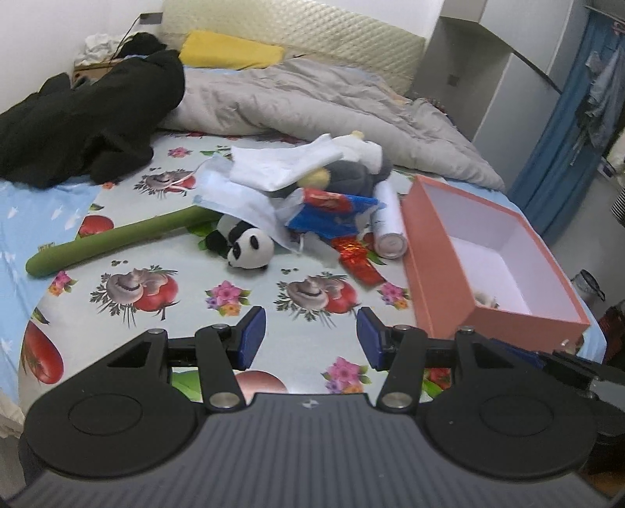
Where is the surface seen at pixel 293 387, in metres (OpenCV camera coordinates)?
(-0.019, 0.154, 0.293)

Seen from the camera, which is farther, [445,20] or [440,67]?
[440,67]

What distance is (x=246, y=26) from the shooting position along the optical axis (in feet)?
4.74

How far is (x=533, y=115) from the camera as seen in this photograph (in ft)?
5.31

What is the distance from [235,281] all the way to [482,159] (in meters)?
1.15

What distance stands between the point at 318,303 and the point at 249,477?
361mm

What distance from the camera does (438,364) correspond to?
91 millimetres

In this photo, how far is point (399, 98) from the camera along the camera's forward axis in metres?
1.24

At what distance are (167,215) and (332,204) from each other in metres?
0.25

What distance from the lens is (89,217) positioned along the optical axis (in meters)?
0.38

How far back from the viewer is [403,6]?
4.826 feet

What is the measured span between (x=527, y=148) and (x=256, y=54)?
219.2 cm

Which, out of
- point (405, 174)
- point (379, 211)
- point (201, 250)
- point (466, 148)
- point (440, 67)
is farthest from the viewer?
point (440, 67)

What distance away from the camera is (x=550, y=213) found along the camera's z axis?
5.736 ft

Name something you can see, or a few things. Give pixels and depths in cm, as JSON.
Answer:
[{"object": "quilt", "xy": [312, 101], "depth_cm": 76.2}, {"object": "little panda", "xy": [248, 244], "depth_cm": 37.5}, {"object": "pink box", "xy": [441, 290], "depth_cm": 36.6}]

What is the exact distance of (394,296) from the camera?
0.44m

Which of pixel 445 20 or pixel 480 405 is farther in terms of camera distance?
pixel 445 20

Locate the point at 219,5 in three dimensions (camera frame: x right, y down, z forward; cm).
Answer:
(-57.9, -152.2, 130.9)
